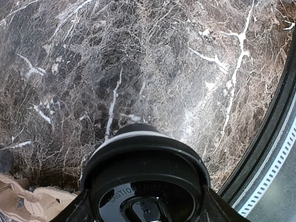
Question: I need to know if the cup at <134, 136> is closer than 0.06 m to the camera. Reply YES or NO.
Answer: NO

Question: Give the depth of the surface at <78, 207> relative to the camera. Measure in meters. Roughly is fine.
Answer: 0.07 m

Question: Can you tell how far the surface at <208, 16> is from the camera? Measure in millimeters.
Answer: 211 mm

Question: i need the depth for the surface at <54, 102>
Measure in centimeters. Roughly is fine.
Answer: 21 cm

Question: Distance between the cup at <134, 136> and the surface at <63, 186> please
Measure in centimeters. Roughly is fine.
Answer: 22 cm

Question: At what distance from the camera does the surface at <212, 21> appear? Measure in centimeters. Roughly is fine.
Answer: 21 cm

